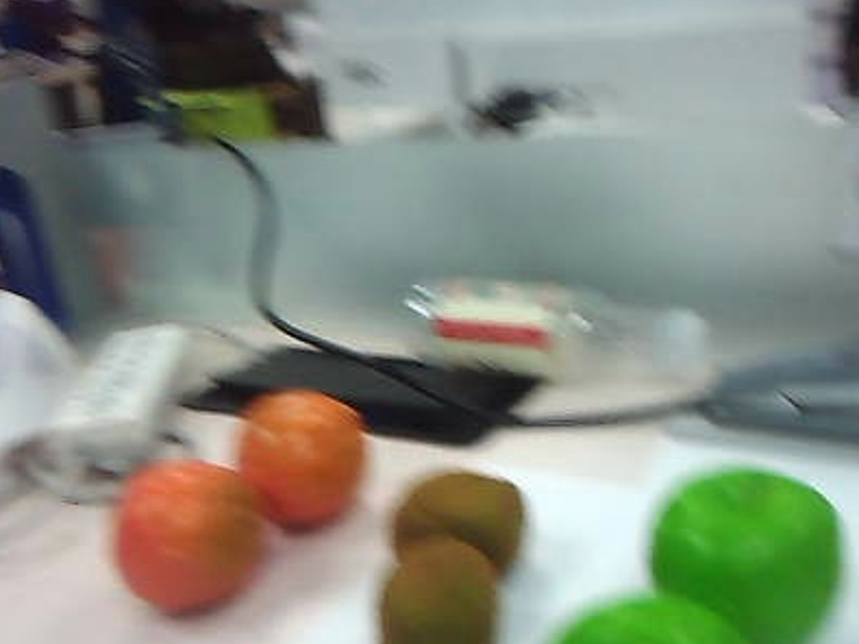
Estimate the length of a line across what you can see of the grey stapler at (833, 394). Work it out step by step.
Physical size ≈ 5.0 cm
Opposite edges: (829, 438), (839, 347)
Size in pixels = sqrt((839 - 829)^2 + (438 - 347)^2) = 92 px
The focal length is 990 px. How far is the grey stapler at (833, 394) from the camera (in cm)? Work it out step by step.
Depth = focal length * physical size / size in pixels = 990 * 5.0 / 92 = 53.8 cm
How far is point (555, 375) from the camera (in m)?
0.668
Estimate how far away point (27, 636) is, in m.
0.507
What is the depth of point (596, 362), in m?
0.659
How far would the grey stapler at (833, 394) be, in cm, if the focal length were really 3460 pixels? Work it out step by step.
Depth = focal length * physical size / size in pixels = 3460 * 5.0 / 92 = 188.0 cm
